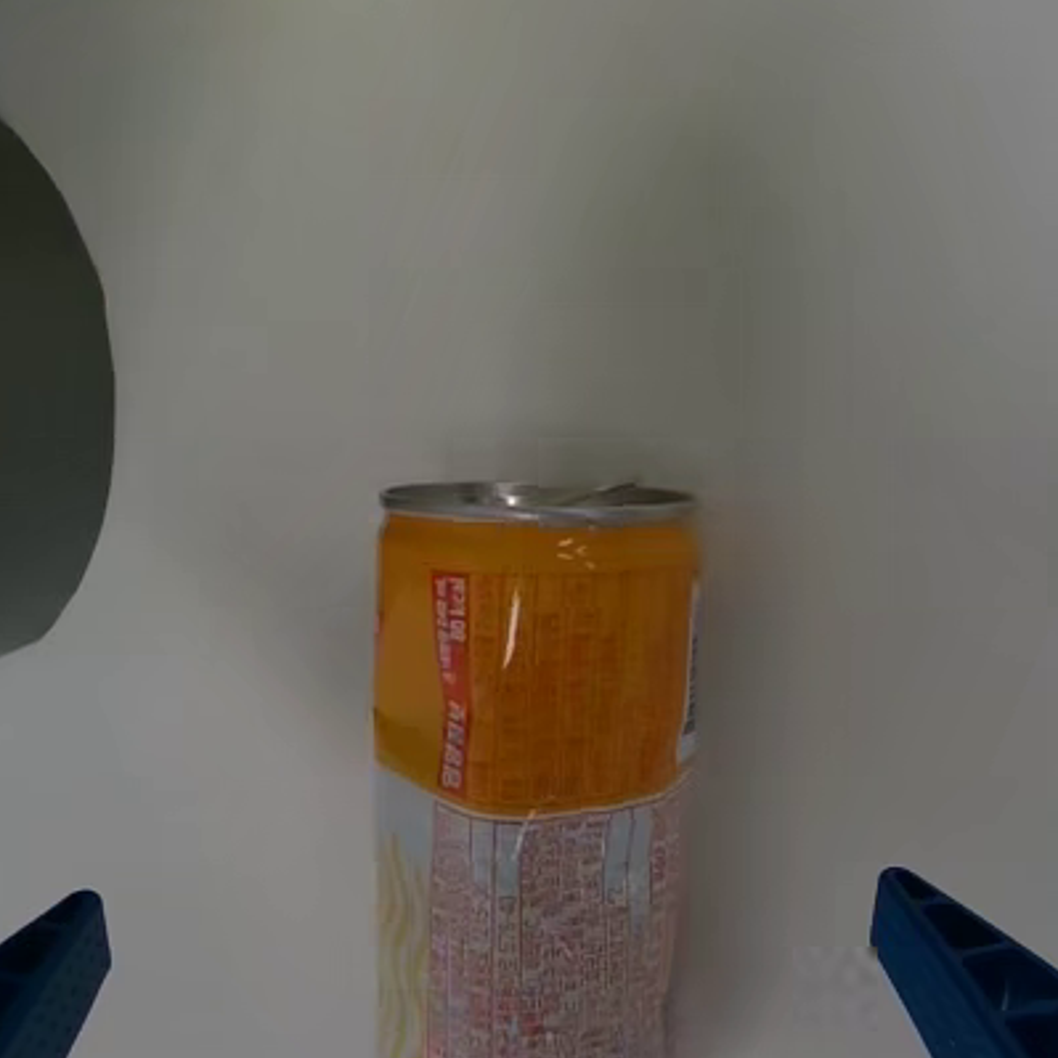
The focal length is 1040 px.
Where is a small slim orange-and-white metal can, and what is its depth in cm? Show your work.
Position in the image: (534, 873)
Edge pixels: (377, 875), (679, 885)
Size in pixels = √((679 - 377)² + (885 - 875)²) = 302 px
Actual size ≈ 5.0 cm
Depth = focal length · actual size / size in pixels = 1040 · 5.0 / 302 = 17.2 cm
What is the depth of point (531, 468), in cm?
20.1
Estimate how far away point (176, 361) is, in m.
0.244
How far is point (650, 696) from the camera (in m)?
0.156
